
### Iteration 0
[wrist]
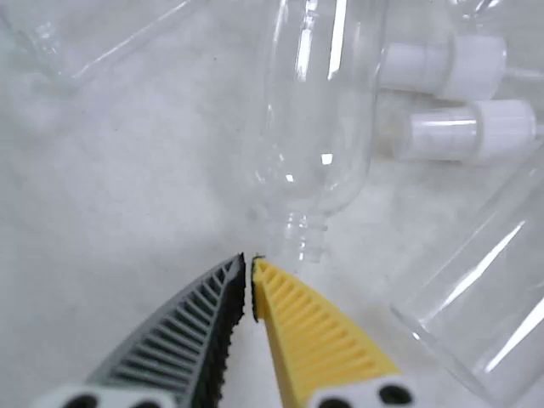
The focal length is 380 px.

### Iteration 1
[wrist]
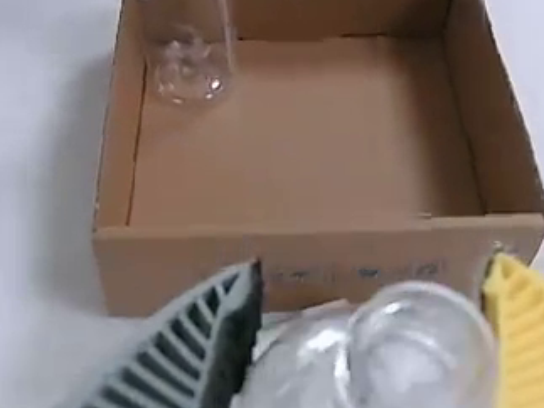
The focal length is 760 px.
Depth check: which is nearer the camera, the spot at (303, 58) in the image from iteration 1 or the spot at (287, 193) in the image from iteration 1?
spot at (287, 193) in the image from iteration 1
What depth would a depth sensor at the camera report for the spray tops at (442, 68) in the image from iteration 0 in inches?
6.1
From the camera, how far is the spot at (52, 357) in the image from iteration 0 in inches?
5.5
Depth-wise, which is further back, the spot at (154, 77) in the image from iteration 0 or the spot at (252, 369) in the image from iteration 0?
spot at (154, 77) in the image from iteration 0
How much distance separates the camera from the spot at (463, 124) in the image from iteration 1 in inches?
13.4
